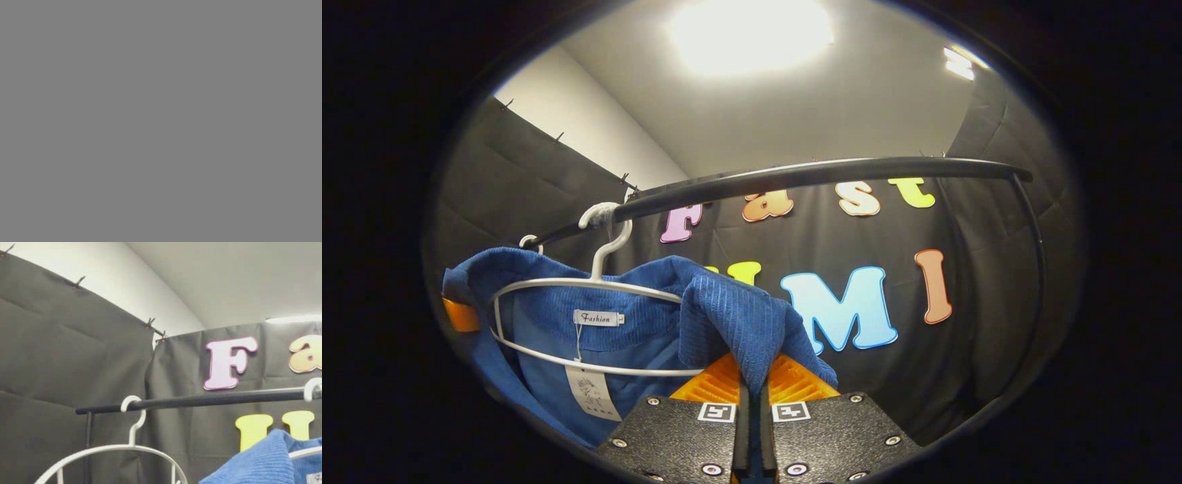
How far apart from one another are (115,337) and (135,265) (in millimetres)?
1091

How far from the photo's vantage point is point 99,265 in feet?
4.808

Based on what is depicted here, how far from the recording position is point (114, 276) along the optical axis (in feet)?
5.196

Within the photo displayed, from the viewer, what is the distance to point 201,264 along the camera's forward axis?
2.027m

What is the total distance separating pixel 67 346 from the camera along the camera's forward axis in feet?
3.207

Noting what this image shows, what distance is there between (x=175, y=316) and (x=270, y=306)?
1133 millimetres

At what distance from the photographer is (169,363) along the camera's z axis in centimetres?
126.0

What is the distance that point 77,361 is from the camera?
0.992m

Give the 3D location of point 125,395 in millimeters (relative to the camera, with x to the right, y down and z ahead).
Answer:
(-184, 176, 1121)

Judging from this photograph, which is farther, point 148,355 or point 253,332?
point 148,355

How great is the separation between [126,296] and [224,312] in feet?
4.783

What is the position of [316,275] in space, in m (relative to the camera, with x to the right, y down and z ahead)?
(1.393, -1.120, 1.674)

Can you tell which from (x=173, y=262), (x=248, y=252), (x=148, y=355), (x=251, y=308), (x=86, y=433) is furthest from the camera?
(x=251, y=308)

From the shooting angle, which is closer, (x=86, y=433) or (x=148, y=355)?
(x=86, y=433)

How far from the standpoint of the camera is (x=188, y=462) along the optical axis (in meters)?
0.880

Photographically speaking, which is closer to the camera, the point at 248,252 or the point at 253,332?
the point at 253,332

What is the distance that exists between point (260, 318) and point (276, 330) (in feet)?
5.639

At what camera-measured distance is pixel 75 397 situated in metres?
0.923

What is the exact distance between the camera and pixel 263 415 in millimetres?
803

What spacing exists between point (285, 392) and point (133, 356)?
1076mm

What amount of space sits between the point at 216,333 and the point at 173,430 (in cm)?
64.9

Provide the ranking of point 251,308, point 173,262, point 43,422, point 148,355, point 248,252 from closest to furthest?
point 43,422
point 148,355
point 248,252
point 173,262
point 251,308

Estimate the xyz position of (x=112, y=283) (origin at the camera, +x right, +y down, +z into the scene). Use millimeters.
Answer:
(-395, -681, 1542)
